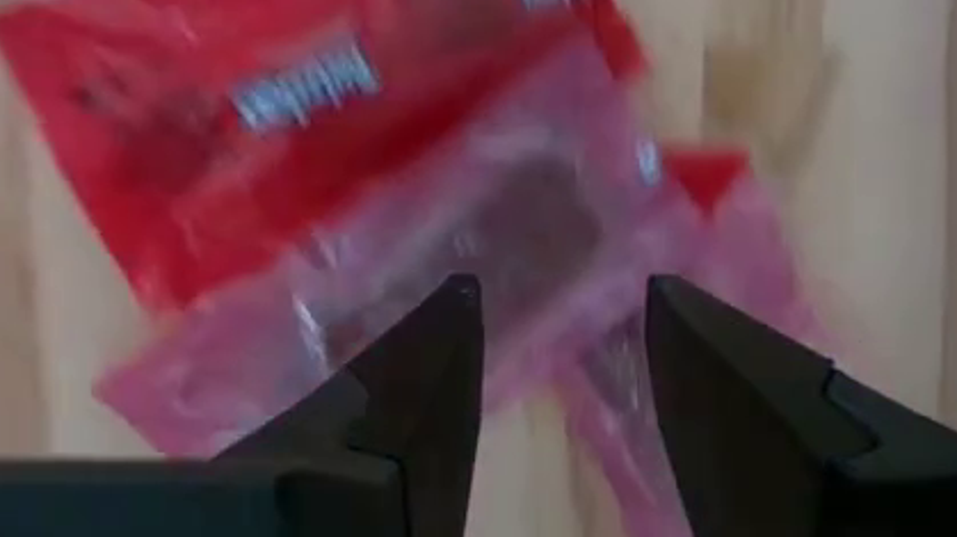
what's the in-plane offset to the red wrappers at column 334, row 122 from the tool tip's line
That's 4.1 cm to the left and 1.8 cm up.
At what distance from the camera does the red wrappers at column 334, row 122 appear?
About 13.8 cm from the camera.
